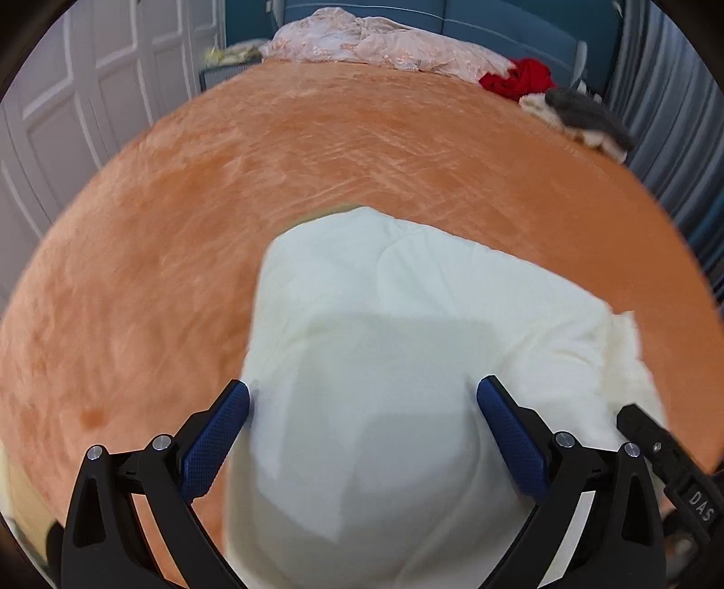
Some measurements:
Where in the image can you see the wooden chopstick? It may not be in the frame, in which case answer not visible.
not visible
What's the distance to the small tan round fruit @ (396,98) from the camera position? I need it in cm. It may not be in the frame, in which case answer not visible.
not visible
